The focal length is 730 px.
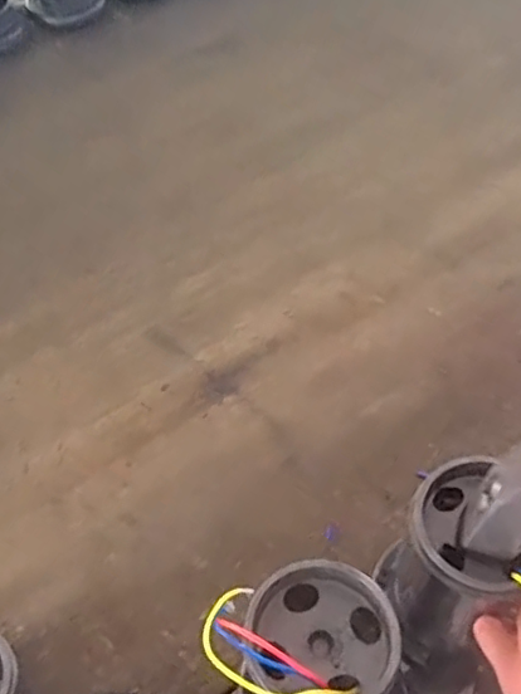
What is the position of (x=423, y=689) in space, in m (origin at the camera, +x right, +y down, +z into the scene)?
(0.130, 0.273, 0.569)

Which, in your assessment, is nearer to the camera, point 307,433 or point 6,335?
point 307,433

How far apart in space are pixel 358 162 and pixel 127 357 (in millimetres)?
392

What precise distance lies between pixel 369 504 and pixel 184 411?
0.672 feet

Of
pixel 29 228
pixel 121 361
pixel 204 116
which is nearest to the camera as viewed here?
pixel 121 361

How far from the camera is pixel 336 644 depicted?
0.427 meters

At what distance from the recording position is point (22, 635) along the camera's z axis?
604 mm

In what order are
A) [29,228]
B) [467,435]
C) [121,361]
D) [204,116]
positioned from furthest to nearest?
[204,116] → [29,228] → [121,361] → [467,435]

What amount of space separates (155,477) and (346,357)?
0.231 m

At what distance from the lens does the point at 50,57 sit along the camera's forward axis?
1.107 metres

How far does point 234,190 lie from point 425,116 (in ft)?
0.889

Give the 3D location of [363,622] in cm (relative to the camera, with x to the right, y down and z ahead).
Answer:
(6.5, 17.5, 45.4)

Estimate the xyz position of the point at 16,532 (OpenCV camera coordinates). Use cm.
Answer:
(-23.0, 17.5, 66.3)

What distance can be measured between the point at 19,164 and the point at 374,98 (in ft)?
1.563

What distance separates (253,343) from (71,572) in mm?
299

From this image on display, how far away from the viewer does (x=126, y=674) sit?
0.578 m

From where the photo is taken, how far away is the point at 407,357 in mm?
753

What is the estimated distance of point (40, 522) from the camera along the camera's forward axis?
2.186 feet

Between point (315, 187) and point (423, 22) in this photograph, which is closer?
point (315, 187)

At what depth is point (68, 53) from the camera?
1119mm

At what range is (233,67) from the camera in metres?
1.028

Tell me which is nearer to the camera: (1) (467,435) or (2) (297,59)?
(1) (467,435)

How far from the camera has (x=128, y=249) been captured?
0.863m
